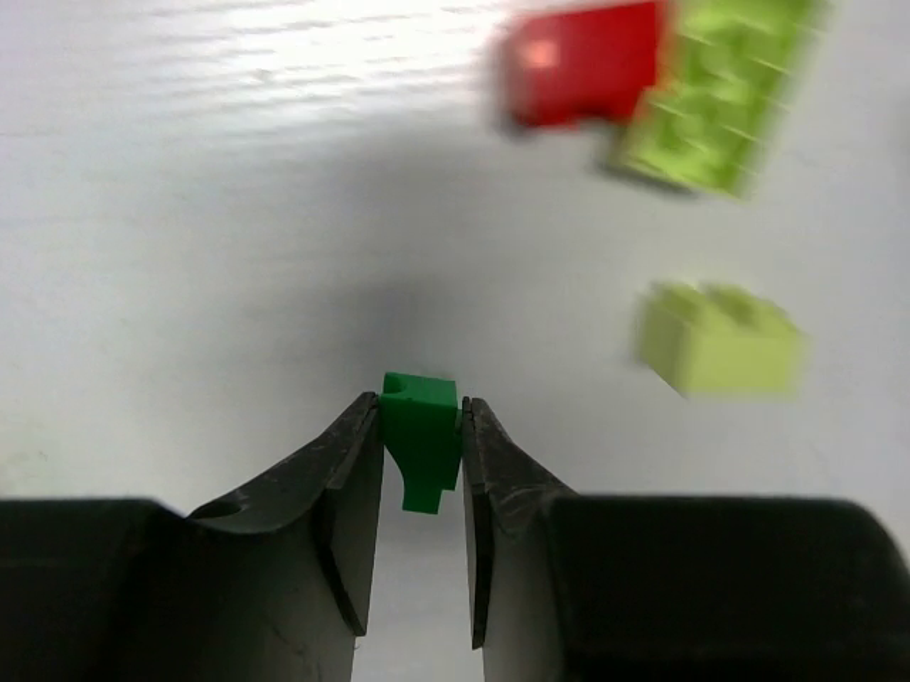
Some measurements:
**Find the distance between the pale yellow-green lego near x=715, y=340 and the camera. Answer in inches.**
5.7 inches

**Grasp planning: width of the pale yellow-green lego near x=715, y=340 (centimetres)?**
4.4 centimetres

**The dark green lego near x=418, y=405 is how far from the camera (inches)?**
5.3 inches

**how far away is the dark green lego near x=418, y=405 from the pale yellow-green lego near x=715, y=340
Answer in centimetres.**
7.9 centimetres

